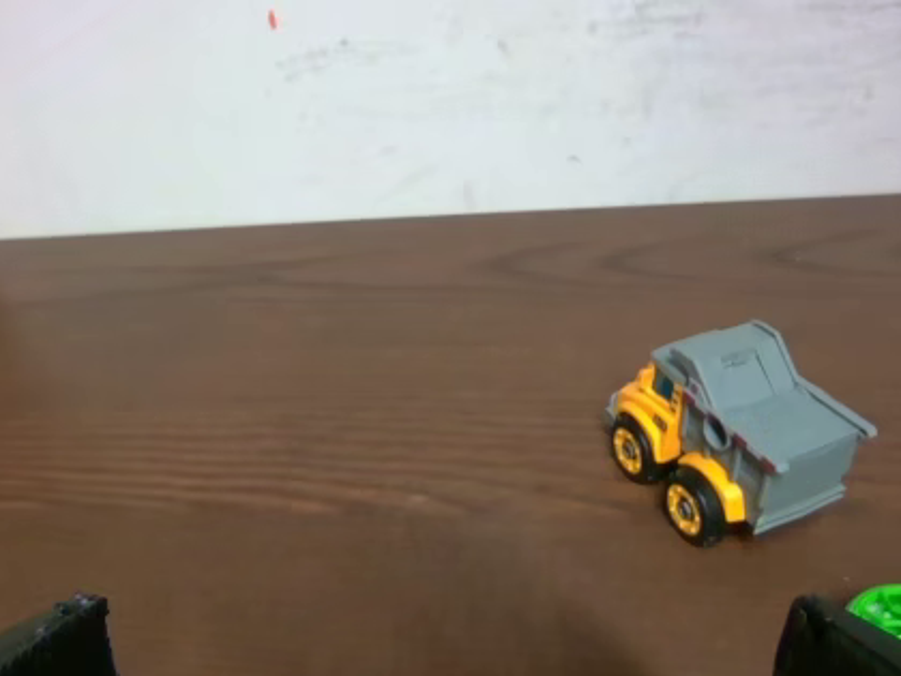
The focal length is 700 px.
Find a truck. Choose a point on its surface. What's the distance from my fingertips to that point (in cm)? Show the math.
Where the fingertips would meet: at (426, 634), depth: about 9.5 cm
Truck: at (732, 432), depth: about 26.6 cm
Ahead = object depth - fingertip depth = 26.6 - 9.5 = 17.1 cm
Right of the fingertips: about 11.5 cm
Down from the fingertips: about -1.7 cm
Total distance = sqrt(ahead^2 + right^2 + down^2) = sqrt(17.1^2 + 11.5^2 + (-1.7)^2) = 20.7 cm
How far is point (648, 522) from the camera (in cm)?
31.2
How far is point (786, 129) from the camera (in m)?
0.535
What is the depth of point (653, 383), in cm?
30.7
